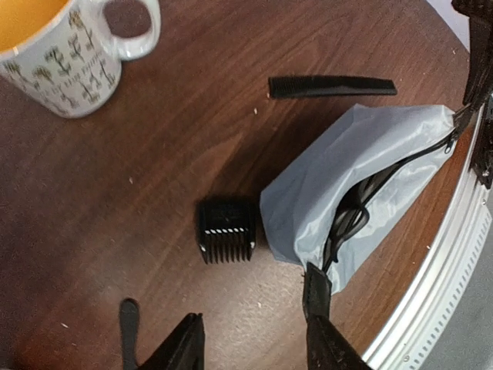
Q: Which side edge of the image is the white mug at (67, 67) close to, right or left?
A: left
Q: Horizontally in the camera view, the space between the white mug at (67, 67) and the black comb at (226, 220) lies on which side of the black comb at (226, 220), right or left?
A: left
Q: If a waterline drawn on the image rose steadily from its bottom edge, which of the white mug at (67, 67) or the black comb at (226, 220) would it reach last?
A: the white mug
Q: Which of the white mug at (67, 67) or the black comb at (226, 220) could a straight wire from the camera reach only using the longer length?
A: the black comb
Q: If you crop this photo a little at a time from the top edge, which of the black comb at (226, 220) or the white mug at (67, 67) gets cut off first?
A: the white mug
